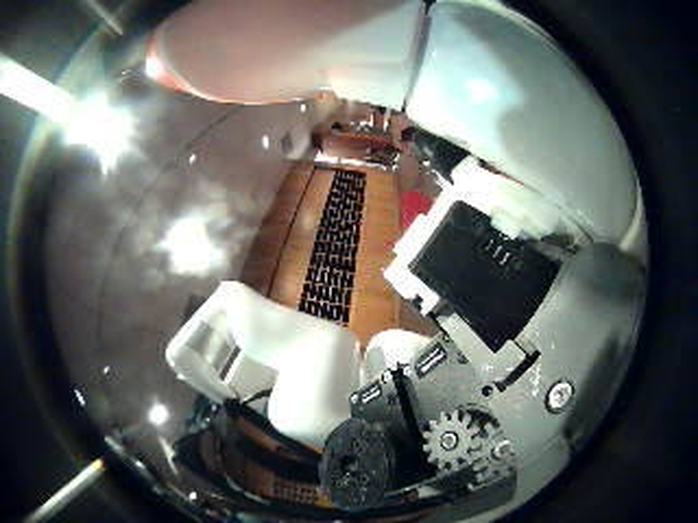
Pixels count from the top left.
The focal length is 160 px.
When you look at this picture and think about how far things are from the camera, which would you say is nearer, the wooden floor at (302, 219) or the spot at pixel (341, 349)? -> The spot at pixel (341, 349).
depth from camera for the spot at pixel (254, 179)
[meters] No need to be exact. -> Approximately 2.76 m.
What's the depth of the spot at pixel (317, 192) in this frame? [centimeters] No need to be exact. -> The spot at pixel (317, 192) sits about 369 cm away.
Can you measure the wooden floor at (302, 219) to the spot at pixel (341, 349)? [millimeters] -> Somewhere around 3492 mm.
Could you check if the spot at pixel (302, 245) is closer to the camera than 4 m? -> yes
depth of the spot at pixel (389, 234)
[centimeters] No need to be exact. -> About 331 cm.
